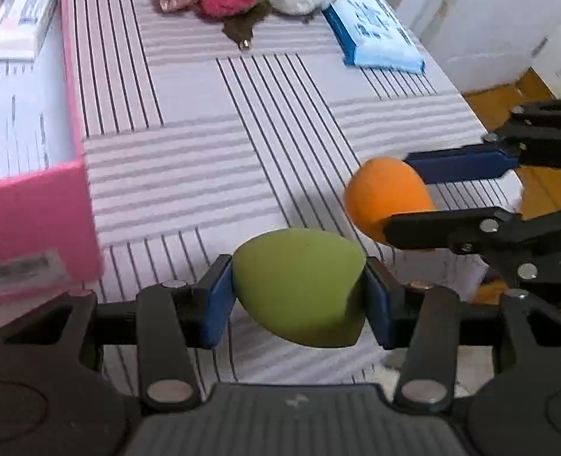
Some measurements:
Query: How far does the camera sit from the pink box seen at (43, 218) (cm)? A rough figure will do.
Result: Around 14 centimeters.
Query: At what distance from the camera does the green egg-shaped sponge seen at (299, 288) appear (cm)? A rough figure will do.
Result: Around 14 centimeters.
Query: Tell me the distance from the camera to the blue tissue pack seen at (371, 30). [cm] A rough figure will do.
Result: Around 36 centimeters.
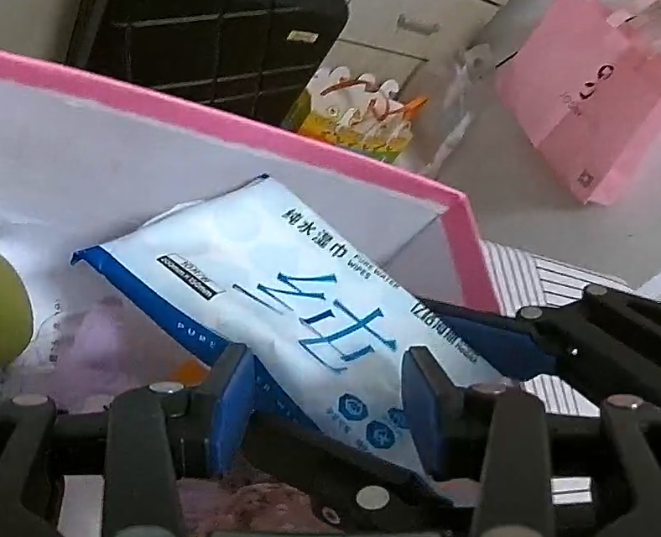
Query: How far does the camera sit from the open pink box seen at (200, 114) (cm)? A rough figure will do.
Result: Around 19 centimeters.
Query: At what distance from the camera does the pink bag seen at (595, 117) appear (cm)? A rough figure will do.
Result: Around 95 centimeters.
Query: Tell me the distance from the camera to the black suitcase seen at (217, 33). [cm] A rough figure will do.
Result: Around 74 centimeters.
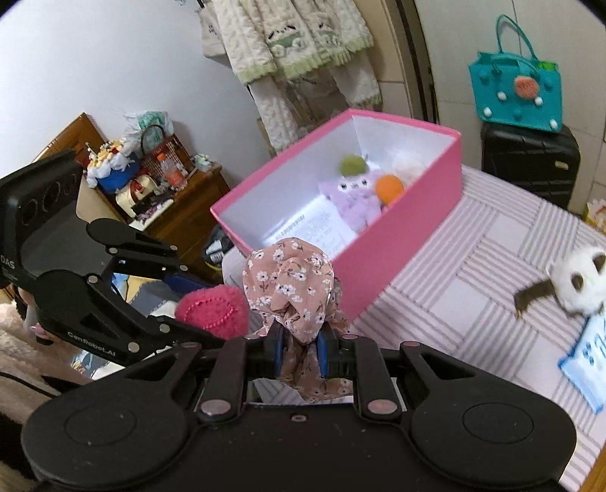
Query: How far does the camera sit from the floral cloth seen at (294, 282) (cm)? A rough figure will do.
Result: Around 13 centimeters.
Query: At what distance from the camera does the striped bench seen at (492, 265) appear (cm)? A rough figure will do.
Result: Around 29 centimeters.
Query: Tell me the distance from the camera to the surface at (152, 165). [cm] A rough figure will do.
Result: Around 110 centimeters.
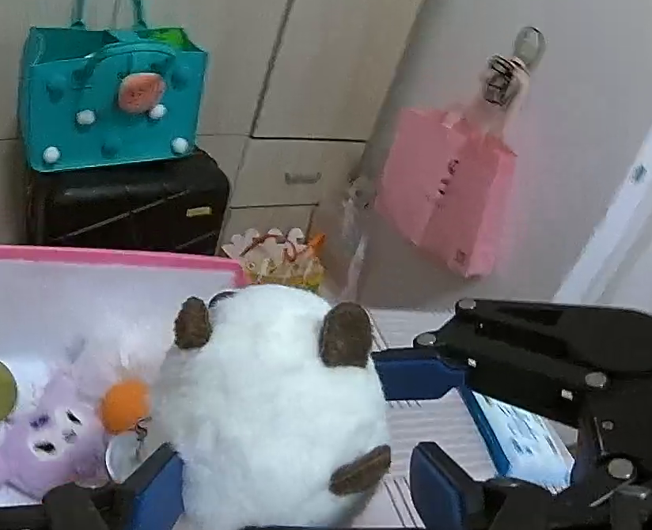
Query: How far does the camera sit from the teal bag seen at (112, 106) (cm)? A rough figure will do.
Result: Around 86 centimeters.
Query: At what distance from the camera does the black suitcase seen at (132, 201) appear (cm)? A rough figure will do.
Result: Around 93 centimeters.
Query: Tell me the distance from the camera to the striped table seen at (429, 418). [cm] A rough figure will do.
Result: Around 52 centimeters.
